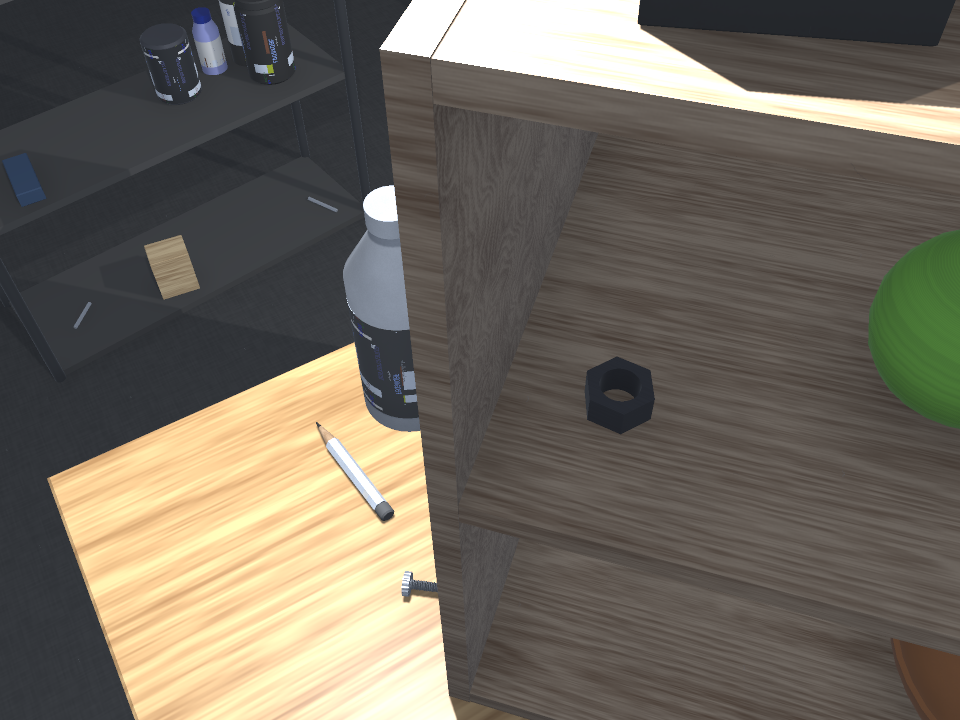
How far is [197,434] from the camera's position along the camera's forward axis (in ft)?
2.070

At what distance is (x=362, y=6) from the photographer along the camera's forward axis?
239.2cm

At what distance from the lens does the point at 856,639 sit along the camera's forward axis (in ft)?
1.708

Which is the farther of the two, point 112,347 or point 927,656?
point 112,347

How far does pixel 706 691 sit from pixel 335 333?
1.259m

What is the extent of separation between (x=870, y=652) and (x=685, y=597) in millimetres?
102

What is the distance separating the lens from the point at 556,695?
1.651 ft

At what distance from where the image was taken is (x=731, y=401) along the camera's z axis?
1.272ft

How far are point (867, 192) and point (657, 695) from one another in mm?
281

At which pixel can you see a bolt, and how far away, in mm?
(416, 584), 549 mm

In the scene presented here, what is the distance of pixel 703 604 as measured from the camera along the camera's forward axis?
535 millimetres

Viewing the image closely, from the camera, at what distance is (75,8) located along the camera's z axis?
2.406m

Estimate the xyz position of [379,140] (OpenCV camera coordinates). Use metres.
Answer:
(-0.217, -0.473, 2.039)

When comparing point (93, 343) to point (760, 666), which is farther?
point (93, 343)

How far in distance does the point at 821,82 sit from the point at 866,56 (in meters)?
0.016

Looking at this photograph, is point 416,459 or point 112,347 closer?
point 416,459

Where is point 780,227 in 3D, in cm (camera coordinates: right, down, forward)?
(14.4, -6.4, 45.4)

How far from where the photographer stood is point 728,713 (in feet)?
1.627
